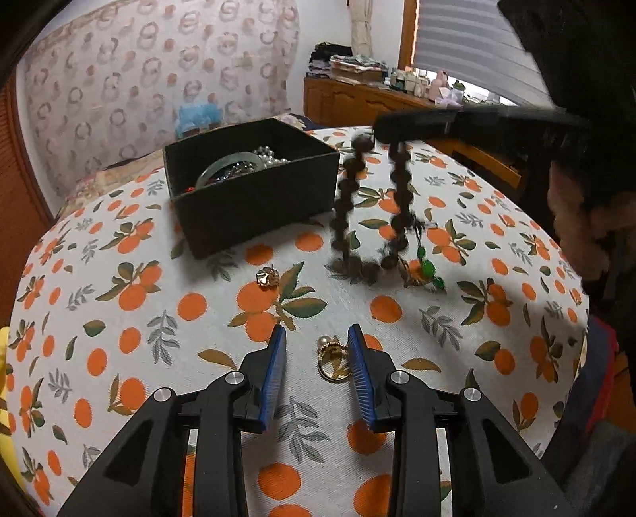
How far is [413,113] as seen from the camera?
0.097m

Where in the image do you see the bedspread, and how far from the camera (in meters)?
(119, 325), 0.127 meters

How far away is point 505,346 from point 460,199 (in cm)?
19.2

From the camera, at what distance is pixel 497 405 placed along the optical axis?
0.353 feet

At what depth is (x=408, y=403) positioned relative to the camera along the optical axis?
0.061 meters

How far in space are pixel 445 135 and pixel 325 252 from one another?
11.7 centimetres

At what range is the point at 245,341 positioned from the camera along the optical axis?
0.133 meters

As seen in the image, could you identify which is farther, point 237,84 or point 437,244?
point 237,84

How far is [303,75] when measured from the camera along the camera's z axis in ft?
5.602

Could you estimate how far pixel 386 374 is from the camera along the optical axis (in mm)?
79

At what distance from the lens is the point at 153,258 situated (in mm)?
168

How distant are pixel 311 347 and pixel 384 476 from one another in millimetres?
85

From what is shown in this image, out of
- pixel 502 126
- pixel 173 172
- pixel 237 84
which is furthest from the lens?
pixel 237 84

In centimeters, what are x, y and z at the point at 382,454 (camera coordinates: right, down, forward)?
(3.3, 9.3, 9.5)

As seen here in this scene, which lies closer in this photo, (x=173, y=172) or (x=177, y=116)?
(x=173, y=172)

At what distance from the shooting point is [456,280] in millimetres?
172

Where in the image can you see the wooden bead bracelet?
(369, 207)

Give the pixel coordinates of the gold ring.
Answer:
[332,360]

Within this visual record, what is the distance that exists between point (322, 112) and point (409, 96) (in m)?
0.816

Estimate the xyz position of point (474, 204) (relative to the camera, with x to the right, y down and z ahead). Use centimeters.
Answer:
(19.6, -8.3, 25.4)
